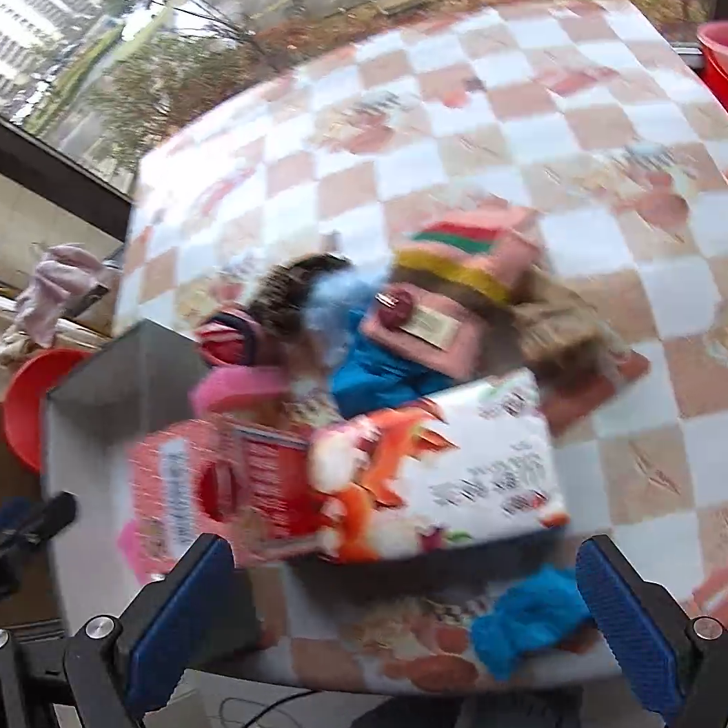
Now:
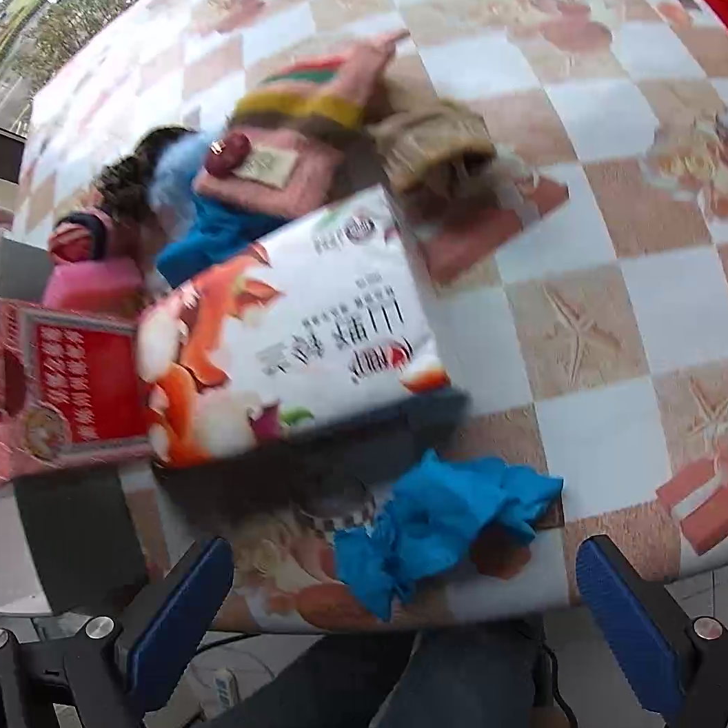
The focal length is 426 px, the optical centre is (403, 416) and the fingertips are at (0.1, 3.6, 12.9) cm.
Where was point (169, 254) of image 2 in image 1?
[343, 386]
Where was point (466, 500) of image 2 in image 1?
[574, 599]
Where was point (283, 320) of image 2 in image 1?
[454, 466]
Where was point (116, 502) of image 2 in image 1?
[243, 577]
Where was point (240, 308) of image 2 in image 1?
[418, 451]
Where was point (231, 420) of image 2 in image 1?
[401, 532]
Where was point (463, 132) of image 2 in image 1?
[585, 323]
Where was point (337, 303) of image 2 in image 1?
[497, 460]
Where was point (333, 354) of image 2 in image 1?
[492, 496]
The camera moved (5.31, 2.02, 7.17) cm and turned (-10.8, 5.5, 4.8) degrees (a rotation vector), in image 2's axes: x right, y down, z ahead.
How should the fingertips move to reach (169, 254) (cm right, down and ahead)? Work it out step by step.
Match in image 1: (343, 386)
Lens distortion: too large to triangulate
Depth by eye ≈ 18.6 cm
Right of the camera ≈ -12.2 cm
Down from the camera ≈ -8.5 cm
From the fingertips = (right, down, depth) − fingertips = (-12.2, -8.5, 18.6) − (0.1, 3.6, 12.9) = (-12.3, -12.1, 5.7) cm
Between the fingers? no
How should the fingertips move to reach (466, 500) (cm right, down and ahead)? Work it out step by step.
Match in image 1: (574, 599)
Lens distortion: too large to triangulate
Depth by eye ≈ 14.9 cm
Right of the camera = (x − centre x) × depth ÷ focal length = (466 − 403) × 14.9 ÷ 426 = 2.2 cm
Down from the camera = (y − centre y) × depth ÷ focal length = (500 − 416) × 14.9 ÷ 426 = 2.9 cm
From the fingertips = (right, down, depth) − fingertips = (2.2, 2.9, 14.9) − (0.1, 3.6, 12.9) = (2.1, -0.7, 2.0) cm
Between the fingers? no
